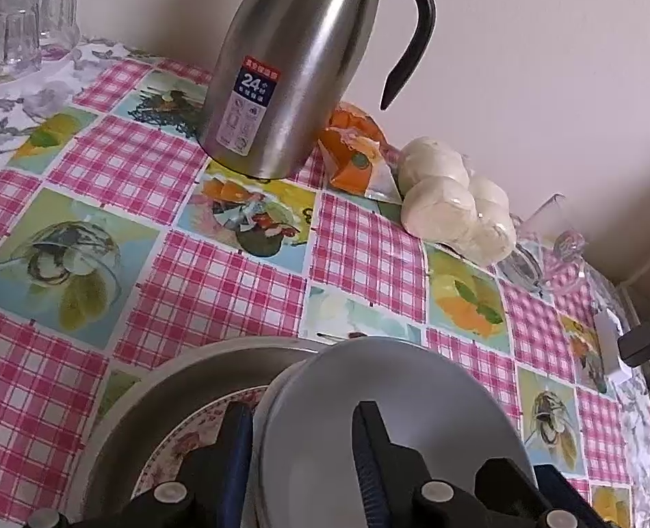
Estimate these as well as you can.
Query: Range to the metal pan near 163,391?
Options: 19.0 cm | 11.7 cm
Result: 19.0 cm
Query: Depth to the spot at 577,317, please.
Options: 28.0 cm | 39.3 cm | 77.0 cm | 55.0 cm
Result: 55.0 cm
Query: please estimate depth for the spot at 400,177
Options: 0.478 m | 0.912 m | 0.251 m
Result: 0.478 m
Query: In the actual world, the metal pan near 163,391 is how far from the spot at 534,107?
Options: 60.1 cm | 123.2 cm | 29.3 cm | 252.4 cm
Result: 60.1 cm
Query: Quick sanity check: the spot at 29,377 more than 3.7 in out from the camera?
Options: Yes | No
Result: Yes
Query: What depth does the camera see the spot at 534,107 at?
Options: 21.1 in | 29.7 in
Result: 21.1 in
